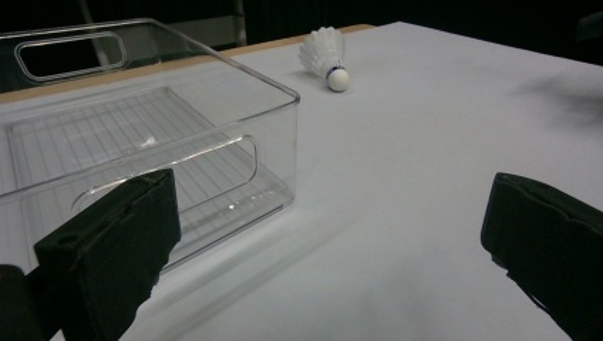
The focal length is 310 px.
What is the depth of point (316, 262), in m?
0.181
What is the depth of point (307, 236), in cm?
19.6
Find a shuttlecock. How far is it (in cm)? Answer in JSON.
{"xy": [323, 46], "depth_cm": 38.0}
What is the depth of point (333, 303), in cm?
16.2
